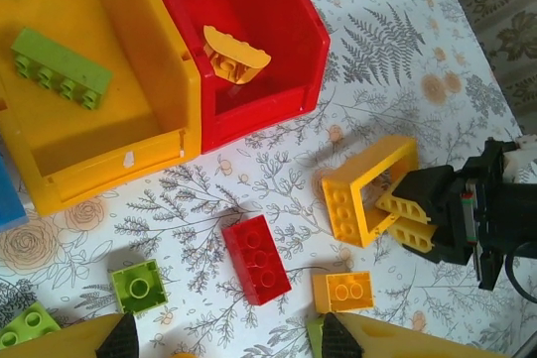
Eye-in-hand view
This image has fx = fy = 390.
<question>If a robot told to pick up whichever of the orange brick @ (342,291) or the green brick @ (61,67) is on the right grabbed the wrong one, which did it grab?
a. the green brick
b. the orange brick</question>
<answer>a. the green brick</answer>
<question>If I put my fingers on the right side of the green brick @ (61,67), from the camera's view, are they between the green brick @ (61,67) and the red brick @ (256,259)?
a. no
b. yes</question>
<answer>b. yes</answer>
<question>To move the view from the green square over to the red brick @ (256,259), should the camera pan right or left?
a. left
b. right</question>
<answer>b. right</answer>
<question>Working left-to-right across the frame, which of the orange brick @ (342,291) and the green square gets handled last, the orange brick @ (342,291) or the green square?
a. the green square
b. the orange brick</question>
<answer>b. the orange brick</answer>
